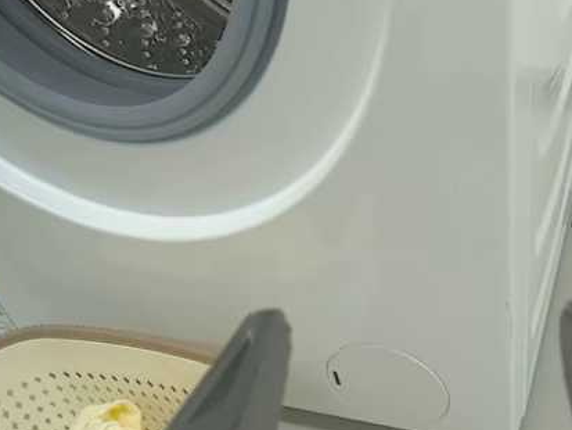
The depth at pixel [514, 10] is 34 cm.
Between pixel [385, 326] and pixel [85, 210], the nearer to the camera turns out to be pixel [385, 326].
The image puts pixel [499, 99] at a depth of 37 cm.
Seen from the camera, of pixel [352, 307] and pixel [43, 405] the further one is pixel [43, 405].
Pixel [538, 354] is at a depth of 60 cm.
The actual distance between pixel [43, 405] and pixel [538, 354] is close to 45 cm.
